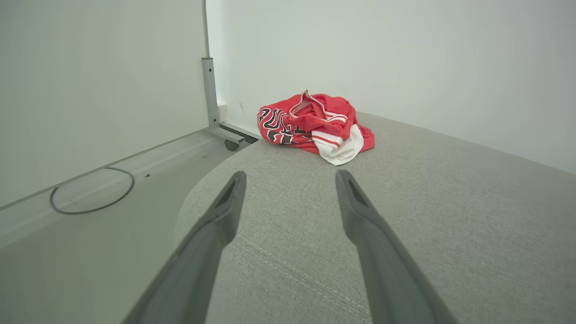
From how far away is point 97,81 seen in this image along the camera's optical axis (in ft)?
1.970

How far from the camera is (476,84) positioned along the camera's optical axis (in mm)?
555

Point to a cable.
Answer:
[84, 212]

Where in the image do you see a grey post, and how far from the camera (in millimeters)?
(209, 89), 905 millimeters

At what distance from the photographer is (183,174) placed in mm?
836

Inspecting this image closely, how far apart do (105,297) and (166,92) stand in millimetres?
651

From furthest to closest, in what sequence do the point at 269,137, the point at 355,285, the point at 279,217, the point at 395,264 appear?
the point at 269,137, the point at 279,217, the point at 355,285, the point at 395,264

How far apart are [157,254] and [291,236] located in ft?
1.502

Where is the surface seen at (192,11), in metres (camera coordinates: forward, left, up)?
(0.748, 0.339, 0.570)

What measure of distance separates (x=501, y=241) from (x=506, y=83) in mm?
529

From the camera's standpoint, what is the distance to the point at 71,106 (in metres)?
0.571

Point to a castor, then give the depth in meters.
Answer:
[230,145], 0.999 meters

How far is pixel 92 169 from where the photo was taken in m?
0.662

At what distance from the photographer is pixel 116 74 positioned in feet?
2.077

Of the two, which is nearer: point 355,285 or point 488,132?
point 355,285

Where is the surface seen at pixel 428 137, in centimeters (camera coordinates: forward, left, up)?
(43.3, -28.4, 6.9)

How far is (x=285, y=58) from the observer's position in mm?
793

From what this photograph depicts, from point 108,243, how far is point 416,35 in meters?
0.990

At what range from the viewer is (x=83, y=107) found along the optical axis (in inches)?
23.41

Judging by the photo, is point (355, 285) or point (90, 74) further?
point (90, 74)
